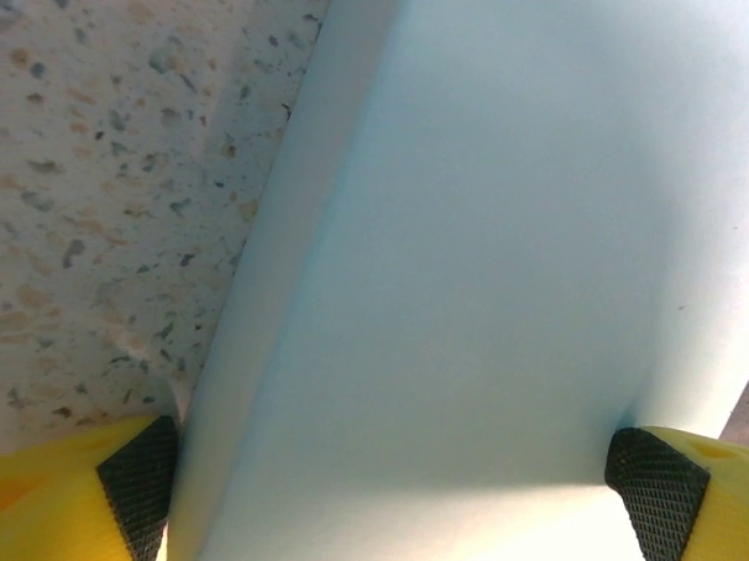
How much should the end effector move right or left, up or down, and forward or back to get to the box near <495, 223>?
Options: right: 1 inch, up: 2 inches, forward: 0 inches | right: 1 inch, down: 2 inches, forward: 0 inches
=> right: 1 inch, up: 2 inches, forward: 0 inches
